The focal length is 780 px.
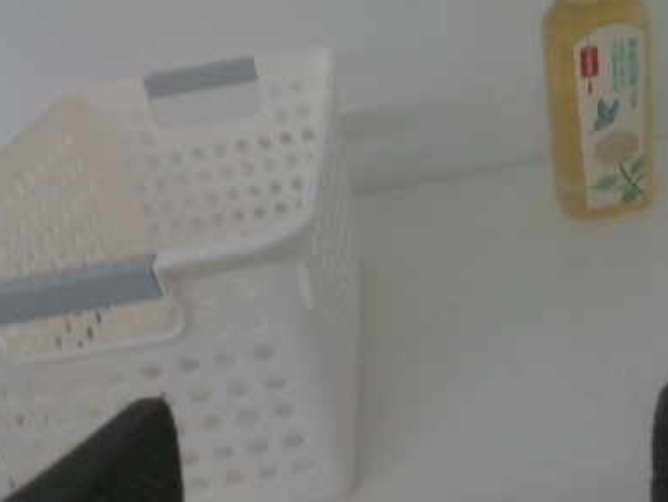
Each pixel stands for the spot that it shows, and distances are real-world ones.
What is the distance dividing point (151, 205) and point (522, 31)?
300mm

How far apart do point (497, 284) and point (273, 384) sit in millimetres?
220

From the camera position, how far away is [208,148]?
0.527m

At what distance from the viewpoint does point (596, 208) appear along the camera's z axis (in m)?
0.521

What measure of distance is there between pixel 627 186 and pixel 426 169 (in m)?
0.177

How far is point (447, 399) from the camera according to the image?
1.314 ft

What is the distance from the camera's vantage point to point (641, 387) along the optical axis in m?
0.372

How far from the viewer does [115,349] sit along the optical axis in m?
0.291

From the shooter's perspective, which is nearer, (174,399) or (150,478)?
(150,478)

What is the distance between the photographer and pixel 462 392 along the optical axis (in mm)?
402

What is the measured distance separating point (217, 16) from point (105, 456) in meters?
0.524

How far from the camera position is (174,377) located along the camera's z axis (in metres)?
0.302

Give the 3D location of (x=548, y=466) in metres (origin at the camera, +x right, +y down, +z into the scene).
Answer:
(0.096, 0.097, 0.345)

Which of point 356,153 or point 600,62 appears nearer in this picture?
point 600,62

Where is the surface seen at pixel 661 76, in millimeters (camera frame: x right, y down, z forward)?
(255, -136, 590)

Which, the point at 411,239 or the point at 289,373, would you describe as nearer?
the point at 289,373

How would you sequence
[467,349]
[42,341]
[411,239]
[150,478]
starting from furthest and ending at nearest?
1. [411,239]
2. [467,349]
3. [42,341]
4. [150,478]

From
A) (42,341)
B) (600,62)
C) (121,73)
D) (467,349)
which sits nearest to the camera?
(42,341)

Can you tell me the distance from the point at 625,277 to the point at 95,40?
1.358 ft

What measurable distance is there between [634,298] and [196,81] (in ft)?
0.991

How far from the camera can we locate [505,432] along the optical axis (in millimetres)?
369

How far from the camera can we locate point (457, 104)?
1.996 feet

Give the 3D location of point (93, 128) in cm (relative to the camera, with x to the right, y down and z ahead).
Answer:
(-15.6, -8.0, 52.3)
